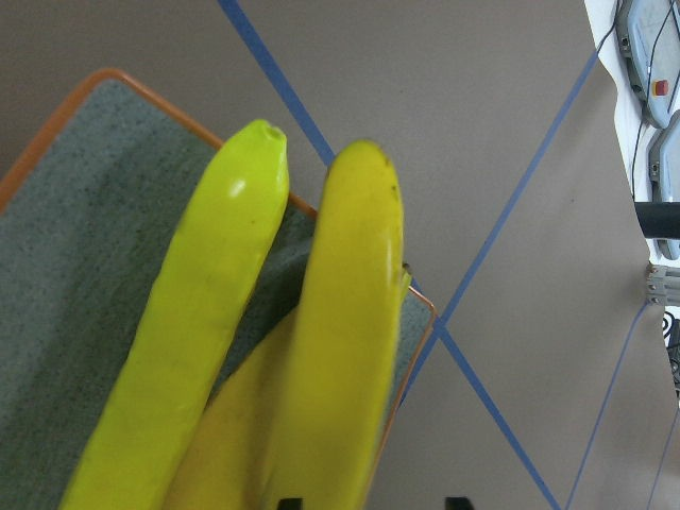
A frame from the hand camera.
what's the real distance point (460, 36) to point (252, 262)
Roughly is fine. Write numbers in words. two hundred ninety-seven millimetres
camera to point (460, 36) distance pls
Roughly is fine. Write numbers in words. three hundred eighty-four millimetres
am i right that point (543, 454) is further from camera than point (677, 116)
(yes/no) no
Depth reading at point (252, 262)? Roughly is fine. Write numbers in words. one hundred eighty millimetres
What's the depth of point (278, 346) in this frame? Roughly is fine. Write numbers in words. two hundred sixteen millimetres
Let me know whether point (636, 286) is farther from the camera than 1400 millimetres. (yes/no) no
